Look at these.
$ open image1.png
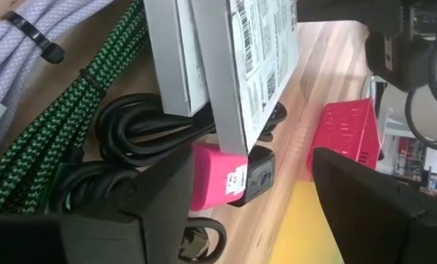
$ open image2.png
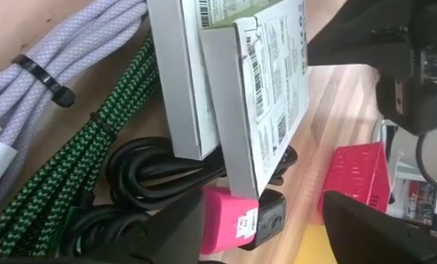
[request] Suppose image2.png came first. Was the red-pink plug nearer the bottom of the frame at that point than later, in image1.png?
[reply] Yes.
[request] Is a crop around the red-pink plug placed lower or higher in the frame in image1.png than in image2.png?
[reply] Higher.
